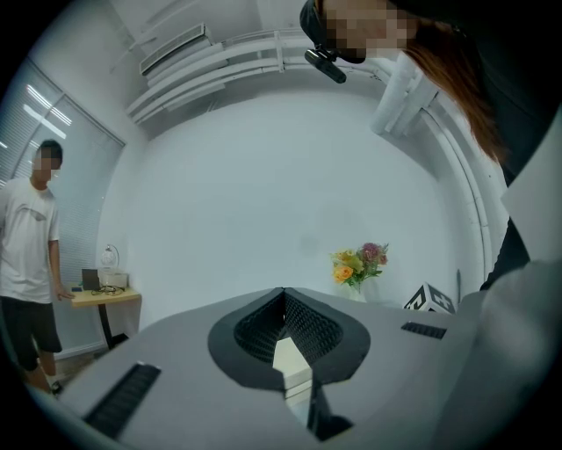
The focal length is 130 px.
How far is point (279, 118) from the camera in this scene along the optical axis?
968 mm

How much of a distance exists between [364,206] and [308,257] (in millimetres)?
455

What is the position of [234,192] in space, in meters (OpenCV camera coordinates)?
(-0.311, -0.201, 0.830)

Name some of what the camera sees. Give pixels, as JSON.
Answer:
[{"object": "desk", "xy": [105, 297]}, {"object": "person", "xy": [26, 255]}]

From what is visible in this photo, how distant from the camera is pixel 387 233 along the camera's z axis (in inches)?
26.08

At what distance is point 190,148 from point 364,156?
1501 millimetres

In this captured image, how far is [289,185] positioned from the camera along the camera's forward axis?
797mm

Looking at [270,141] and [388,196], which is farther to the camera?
[270,141]

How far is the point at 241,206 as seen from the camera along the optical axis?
0.799 metres

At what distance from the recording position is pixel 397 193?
0.708 meters

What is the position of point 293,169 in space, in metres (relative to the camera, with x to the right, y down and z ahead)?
(0.080, -0.353, 0.823)

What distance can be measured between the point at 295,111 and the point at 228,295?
1517 mm

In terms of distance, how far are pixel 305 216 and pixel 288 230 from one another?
0.124 meters

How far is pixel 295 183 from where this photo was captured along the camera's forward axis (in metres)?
0.797

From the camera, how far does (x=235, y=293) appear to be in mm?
681

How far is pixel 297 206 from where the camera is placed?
29.88 inches

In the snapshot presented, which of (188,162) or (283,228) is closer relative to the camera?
(283,228)

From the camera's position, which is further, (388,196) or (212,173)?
(212,173)
